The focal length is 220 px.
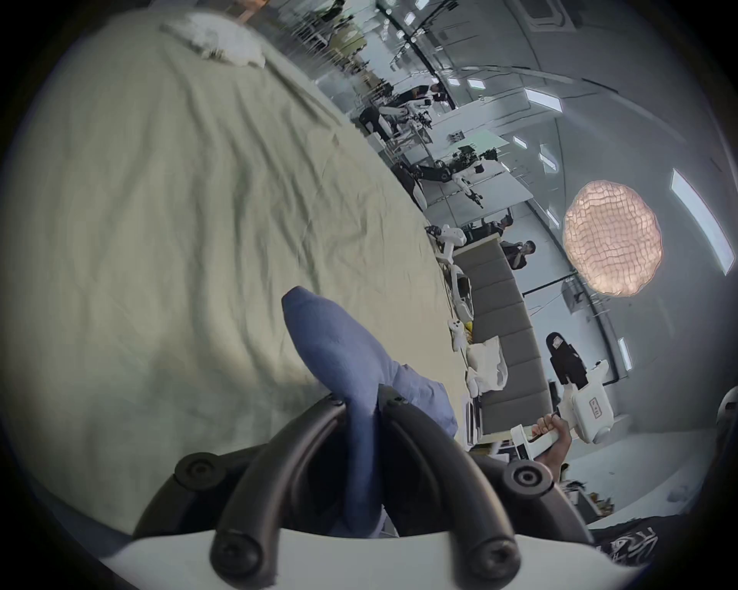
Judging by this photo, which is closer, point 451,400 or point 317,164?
point 317,164

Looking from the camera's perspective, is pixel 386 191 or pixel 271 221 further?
pixel 386 191

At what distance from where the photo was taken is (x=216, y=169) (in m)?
0.176

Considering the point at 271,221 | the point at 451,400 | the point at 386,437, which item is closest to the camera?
the point at 386,437

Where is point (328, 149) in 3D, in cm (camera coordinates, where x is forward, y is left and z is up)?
(42.1, 9.5, 33.4)

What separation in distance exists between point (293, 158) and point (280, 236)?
169 mm

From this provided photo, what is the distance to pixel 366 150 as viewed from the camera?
0.714 m

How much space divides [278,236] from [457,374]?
70.7cm

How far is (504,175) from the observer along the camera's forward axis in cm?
277.9

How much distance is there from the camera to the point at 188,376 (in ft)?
0.382

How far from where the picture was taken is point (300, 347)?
104 millimetres

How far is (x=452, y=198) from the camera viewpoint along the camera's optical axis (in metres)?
3.304

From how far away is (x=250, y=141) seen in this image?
0.226m

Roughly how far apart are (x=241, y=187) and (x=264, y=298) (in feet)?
0.447

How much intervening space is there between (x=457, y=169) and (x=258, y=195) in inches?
112.32

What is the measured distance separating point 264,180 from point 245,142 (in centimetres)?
7.2

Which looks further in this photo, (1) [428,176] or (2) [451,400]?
(1) [428,176]

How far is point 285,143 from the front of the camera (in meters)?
0.293

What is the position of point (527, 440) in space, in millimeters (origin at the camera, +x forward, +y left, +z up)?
(275, -293, -269)

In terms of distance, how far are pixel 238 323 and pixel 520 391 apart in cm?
111.6

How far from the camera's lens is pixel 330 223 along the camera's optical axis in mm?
337

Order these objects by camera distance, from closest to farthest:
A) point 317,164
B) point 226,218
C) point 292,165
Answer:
point 226,218 < point 292,165 < point 317,164

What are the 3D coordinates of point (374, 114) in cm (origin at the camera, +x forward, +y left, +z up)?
(284.9, -9.0, 306.2)
